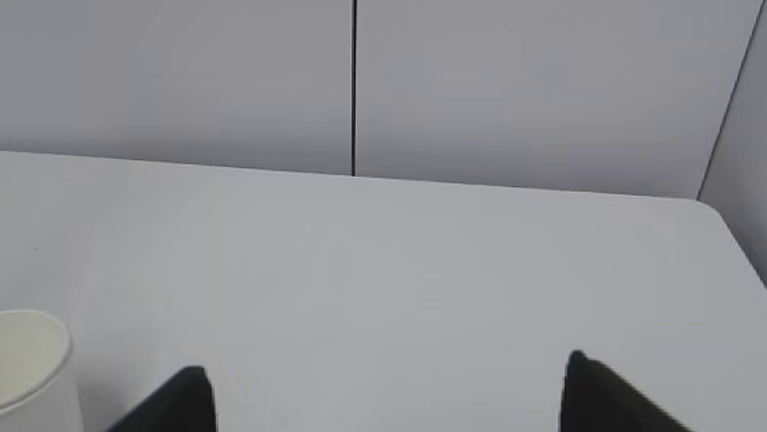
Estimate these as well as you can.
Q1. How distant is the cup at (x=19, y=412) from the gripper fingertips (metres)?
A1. 0.285

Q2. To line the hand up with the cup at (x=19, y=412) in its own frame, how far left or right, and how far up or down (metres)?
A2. 0.180 to the left; 0.131 down

